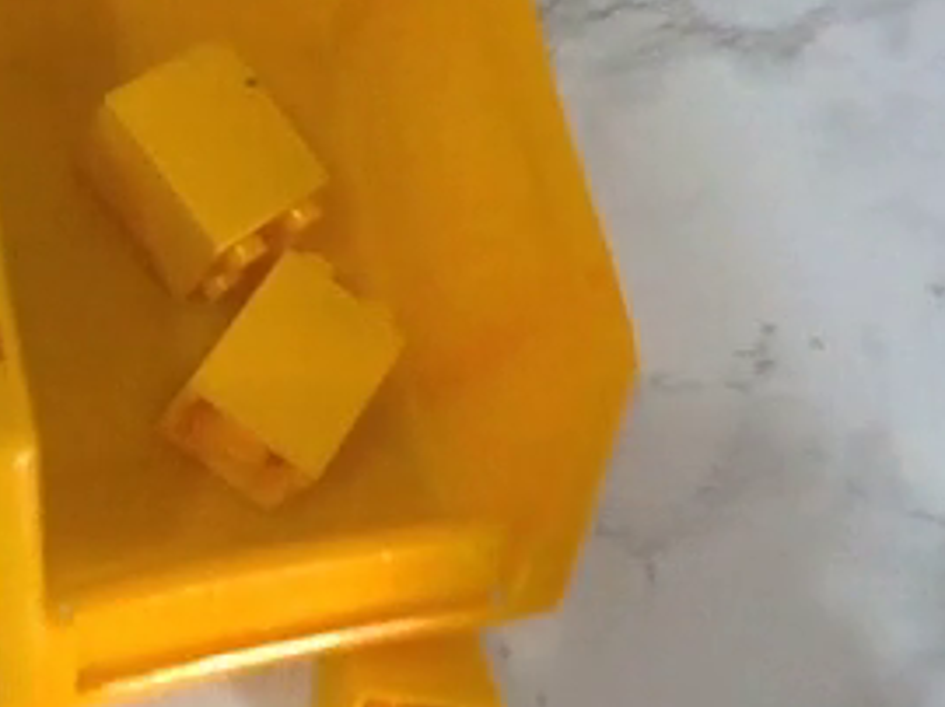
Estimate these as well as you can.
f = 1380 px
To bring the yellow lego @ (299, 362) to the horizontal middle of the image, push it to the right.
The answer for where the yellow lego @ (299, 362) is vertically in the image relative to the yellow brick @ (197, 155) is down.
